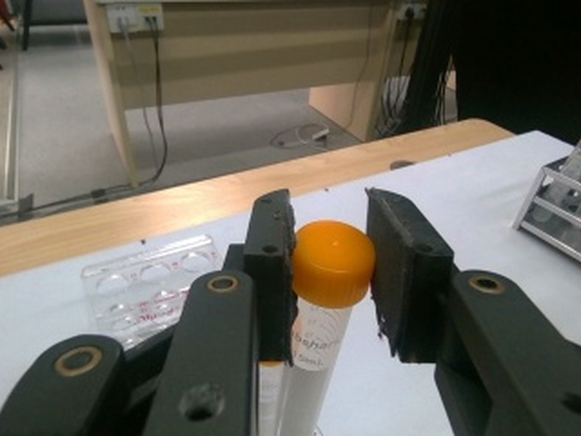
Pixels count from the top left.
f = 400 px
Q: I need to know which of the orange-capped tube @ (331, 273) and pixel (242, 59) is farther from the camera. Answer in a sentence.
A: Comparing the orange-capped tube @ (331, 273) with pixel (242, 59), the object at greater depth is pixel (242, 59).
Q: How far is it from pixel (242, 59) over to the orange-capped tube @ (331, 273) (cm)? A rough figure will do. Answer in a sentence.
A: Between pixel (242, 59) and the orange-capped tube @ (331, 273), the distance is 154 centimetres.
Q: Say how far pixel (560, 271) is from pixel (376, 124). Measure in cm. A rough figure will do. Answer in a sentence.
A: Pixel (560, 271) and pixel (376, 124) are 167 centimetres apart.
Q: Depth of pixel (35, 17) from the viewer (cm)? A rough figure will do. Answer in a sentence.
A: Pixel (35, 17) is at a depth of 298 centimetres.
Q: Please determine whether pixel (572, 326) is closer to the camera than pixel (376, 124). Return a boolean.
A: true
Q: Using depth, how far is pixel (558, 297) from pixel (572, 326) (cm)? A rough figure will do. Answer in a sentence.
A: Pixel (558, 297) and pixel (572, 326) sit about 3 centimetres from each other.
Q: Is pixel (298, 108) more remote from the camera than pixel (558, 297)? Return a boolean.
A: true
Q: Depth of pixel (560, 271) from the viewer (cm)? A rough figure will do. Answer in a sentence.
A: The range from the camera to pixel (560, 271) is 36 centimetres.
